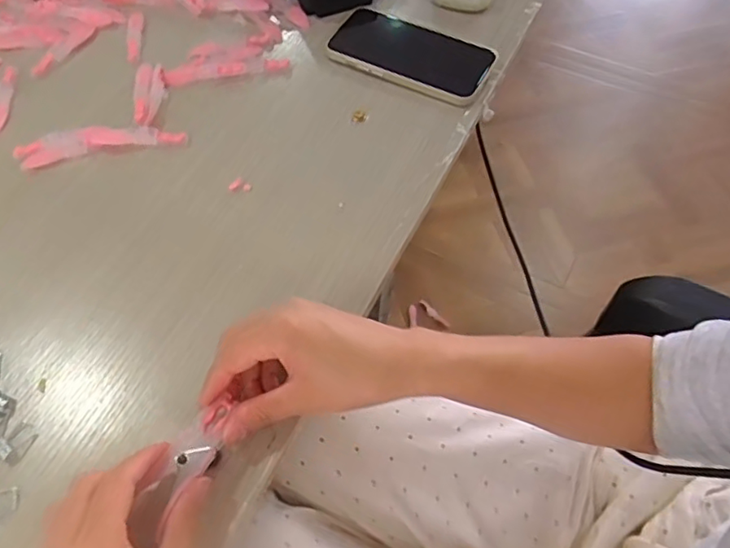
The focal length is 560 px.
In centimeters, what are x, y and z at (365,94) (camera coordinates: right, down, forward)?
(0.0, -15.7, 48.4)

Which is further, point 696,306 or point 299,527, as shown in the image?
point 696,306

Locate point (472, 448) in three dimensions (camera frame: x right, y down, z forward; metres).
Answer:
(0.079, 0.129, 0.436)

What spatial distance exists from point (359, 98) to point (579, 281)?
0.923 meters

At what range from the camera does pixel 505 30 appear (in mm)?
529

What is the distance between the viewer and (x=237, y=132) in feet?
1.543

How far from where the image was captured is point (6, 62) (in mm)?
494

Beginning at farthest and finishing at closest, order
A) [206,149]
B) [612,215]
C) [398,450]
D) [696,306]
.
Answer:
[612,215] → [696,306] → [206,149] → [398,450]

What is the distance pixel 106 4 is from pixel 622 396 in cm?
56.6

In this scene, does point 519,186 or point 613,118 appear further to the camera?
point 613,118

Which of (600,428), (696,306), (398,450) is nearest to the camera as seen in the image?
(600,428)

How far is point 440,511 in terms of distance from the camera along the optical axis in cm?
42.8

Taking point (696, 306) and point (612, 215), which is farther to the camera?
point (612, 215)

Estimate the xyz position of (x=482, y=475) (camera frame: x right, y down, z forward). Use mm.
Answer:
(85, 148, 432)

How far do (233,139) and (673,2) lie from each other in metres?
1.893

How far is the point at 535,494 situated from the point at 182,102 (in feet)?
1.393

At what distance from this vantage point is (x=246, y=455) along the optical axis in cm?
33.8

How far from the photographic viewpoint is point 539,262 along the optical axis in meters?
1.277

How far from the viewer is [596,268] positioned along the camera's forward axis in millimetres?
1288

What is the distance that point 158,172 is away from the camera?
45.6 centimetres

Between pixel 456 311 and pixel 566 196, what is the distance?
0.431 meters

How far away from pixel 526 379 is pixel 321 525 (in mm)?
182

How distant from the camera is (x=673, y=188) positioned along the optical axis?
1.417 meters
